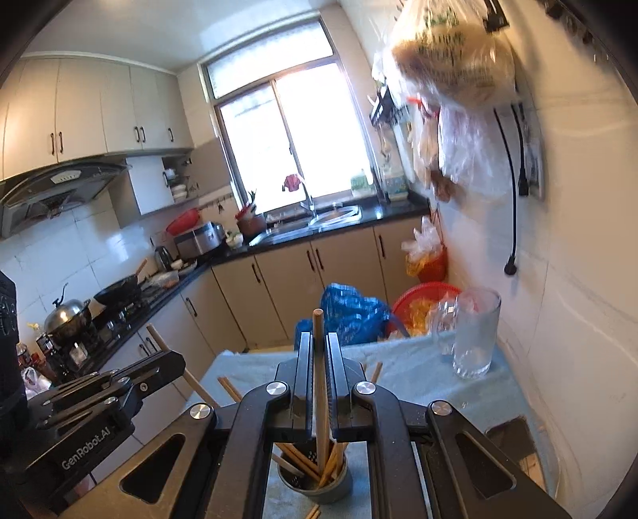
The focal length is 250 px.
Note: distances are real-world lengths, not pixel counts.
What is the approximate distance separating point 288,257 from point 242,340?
2.618ft

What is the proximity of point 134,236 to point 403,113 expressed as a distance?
1.961 meters

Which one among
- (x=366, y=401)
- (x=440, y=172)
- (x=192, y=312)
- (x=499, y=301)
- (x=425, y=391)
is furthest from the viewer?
(x=192, y=312)

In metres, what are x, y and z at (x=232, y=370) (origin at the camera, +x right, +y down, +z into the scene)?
(-0.210, 0.241, 0.571)

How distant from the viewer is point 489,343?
1.068 ft

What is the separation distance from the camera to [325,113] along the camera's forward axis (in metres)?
1.612

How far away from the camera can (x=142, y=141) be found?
1.160m

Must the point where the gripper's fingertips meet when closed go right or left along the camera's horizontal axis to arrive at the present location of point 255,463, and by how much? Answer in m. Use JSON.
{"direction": "left", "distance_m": 0.016}

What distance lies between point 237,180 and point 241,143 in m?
0.331

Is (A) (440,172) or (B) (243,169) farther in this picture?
(B) (243,169)

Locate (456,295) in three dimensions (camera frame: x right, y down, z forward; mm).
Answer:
(502, 69, 765)

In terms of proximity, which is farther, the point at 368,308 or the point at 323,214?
the point at 323,214

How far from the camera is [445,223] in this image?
0.992m

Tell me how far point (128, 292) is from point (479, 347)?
1496mm

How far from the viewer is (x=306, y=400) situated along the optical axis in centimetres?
7.4

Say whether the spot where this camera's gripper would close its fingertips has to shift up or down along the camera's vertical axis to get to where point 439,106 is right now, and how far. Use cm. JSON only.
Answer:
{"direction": "up", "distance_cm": 45.8}

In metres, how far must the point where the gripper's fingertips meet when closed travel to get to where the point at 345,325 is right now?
0.659

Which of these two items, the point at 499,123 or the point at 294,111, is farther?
the point at 294,111

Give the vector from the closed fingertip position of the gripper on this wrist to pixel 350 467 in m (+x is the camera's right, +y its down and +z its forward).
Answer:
(0.053, 0.251, 0.154)

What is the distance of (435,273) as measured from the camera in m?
1.093

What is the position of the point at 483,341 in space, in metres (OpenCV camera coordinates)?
(0.279, 0.108, 0.324)

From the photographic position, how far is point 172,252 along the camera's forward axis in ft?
5.973

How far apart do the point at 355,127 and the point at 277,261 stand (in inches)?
47.02

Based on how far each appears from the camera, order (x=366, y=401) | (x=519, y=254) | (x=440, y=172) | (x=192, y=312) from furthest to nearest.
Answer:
1. (x=192, y=312)
2. (x=440, y=172)
3. (x=519, y=254)
4. (x=366, y=401)

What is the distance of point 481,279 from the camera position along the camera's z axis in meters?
0.693

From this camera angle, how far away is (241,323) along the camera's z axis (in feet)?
5.757

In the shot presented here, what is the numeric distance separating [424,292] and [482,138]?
1.964 ft
